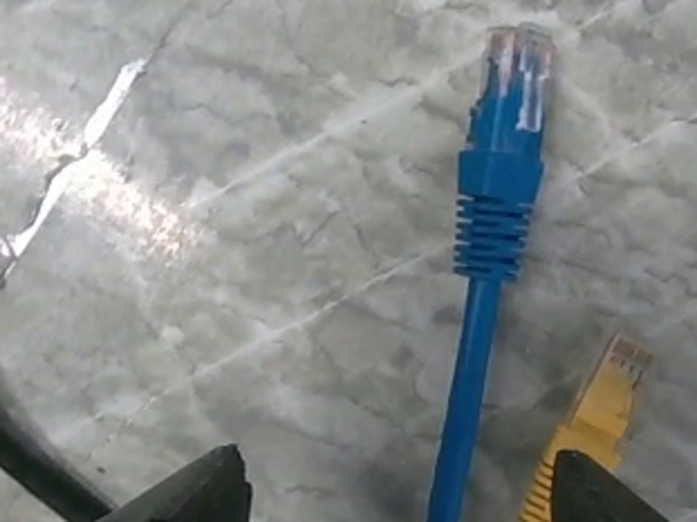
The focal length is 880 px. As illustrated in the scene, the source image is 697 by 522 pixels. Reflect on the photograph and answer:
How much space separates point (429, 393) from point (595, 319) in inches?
1.42

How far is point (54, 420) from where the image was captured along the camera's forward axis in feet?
0.600

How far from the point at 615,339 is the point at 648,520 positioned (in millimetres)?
70

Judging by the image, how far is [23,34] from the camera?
170 millimetres

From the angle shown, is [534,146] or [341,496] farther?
[341,496]

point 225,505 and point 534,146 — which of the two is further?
point 534,146

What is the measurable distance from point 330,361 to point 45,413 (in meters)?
0.060

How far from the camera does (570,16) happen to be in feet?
0.527

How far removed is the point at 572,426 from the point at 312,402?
0.170 feet

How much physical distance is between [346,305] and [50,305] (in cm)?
5.8

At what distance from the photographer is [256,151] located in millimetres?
170

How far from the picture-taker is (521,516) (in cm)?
17.1

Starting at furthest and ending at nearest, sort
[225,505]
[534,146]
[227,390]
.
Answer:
[227,390], [534,146], [225,505]

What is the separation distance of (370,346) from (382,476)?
0.028 m

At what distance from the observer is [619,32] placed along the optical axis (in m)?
0.160

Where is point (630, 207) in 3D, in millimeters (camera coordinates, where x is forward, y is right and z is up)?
(165, 54, 10)

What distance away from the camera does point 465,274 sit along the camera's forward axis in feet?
0.530

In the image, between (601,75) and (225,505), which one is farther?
(601,75)

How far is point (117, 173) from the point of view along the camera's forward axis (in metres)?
0.173

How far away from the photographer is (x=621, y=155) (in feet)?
0.537

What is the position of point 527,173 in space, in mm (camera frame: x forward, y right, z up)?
(156, 32, 15)

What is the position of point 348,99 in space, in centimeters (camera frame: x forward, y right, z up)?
(16.7, 0.0, 2.9)

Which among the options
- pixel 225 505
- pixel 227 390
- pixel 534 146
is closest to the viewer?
pixel 225 505
